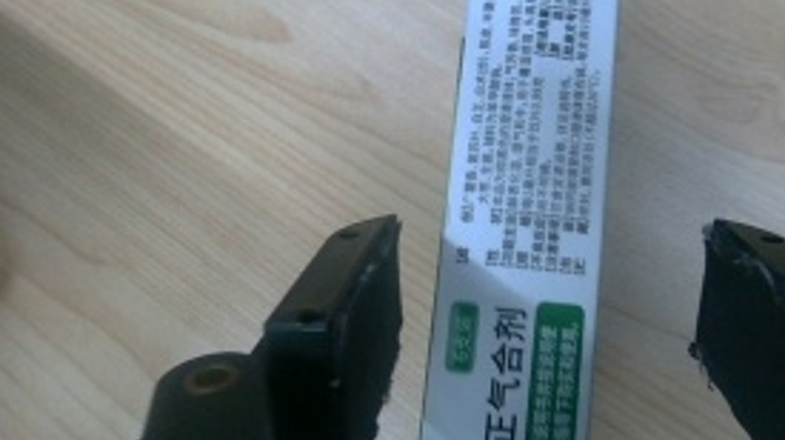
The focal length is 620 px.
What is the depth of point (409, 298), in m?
0.196
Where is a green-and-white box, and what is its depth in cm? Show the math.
Pixel: (529, 267)
Edge pixels: (442, 227), (602, 238)
Apparent size = sqrt((602 - 442)^2 + (238 - 227)^2) = 160 px
Real size: about 2.7 cm
Depth = focal length * real size / apparent size = 620 * 2.7 / 160 = 10.5 cm
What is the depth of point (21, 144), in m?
0.200
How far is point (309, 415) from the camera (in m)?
0.073
